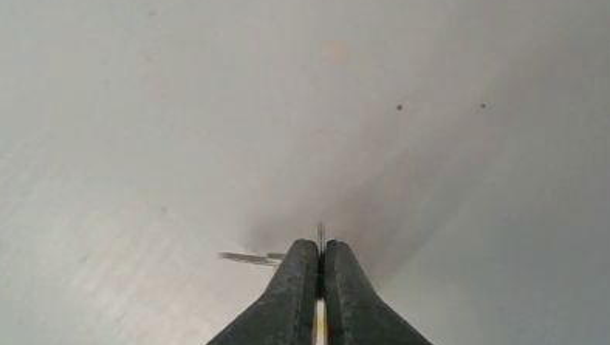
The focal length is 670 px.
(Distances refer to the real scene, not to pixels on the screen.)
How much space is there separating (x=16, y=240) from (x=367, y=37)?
134 mm

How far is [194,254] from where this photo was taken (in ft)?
0.681

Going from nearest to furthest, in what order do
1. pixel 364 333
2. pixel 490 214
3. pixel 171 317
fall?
1. pixel 364 333
2. pixel 490 214
3. pixel 171 317

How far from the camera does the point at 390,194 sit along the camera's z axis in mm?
193

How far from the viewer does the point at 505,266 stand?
0.598 feet

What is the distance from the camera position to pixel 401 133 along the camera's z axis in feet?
0.634

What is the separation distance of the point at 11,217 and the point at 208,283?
0.244 ft

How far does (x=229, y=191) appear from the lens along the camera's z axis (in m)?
0.206

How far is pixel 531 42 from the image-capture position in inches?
7.30

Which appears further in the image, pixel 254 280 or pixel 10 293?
pixel 10 293

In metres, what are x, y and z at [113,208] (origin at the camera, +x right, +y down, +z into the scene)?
(-0.061, 0.012, 0.216)

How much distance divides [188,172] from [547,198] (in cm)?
10.8

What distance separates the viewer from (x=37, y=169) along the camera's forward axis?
22.5 centimetres

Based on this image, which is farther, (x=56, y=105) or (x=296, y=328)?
(x=56, y=105)

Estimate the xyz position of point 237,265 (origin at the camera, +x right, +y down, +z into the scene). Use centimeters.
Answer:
(-2.0, 2.8, 20.4)

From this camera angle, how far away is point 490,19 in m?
0.189

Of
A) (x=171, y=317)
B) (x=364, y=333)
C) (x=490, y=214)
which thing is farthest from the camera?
(x=171, y=317)

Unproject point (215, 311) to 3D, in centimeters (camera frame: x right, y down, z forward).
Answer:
(-2.7, 4.3, 20.4)

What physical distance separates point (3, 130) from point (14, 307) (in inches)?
2.35

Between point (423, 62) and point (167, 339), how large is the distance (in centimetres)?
11.5

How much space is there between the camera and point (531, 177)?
0.182 meters

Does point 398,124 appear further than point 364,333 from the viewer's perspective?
Yes
